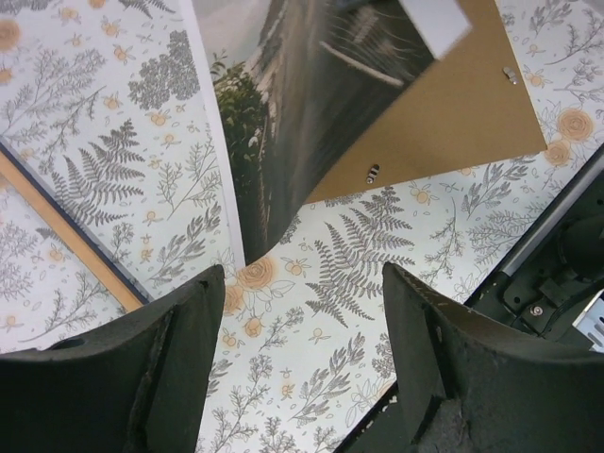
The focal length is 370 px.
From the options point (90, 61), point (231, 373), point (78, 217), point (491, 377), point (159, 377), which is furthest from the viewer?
point (90, 61)

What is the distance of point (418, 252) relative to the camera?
38.8 cm

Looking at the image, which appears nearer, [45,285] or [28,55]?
[45,285]

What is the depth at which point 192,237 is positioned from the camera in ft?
1.287

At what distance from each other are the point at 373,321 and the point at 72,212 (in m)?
0.342

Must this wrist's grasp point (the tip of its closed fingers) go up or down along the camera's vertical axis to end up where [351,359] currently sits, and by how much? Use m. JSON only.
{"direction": "down", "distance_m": 0.112}

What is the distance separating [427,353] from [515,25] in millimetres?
482

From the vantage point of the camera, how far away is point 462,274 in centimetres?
38.4

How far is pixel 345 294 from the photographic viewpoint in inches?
15.01

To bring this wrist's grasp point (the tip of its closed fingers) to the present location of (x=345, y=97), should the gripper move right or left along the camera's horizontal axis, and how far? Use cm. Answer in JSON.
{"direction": "right", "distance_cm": 2.2}

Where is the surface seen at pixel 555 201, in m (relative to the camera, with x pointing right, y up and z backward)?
(0.271, 0.029, -0.400)

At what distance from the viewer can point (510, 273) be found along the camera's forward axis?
1.256 feet

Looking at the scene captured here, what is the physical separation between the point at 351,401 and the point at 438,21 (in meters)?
0.335

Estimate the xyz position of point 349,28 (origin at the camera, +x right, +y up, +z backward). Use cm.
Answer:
(2.0, 9.3, -17.2)

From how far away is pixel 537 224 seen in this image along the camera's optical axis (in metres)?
0.395

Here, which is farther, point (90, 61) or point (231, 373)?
point (90, 61)

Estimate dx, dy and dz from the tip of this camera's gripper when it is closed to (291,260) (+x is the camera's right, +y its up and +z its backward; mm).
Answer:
(-15, -14, -238)

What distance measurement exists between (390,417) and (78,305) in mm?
337

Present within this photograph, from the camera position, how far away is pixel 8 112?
417mm

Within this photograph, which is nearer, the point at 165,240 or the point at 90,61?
the point at 165,240

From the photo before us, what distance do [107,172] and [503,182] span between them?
0.434 m

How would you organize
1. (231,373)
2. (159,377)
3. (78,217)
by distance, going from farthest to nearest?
(78,217), (231,373), (159,377)

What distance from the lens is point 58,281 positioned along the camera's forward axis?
0.385 meters

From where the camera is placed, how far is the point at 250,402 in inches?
14.36

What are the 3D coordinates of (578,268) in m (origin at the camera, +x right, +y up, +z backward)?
(0.261, -0.039, -0.353)

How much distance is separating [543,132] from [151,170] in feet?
1.433

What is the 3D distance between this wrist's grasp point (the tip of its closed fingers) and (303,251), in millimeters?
240
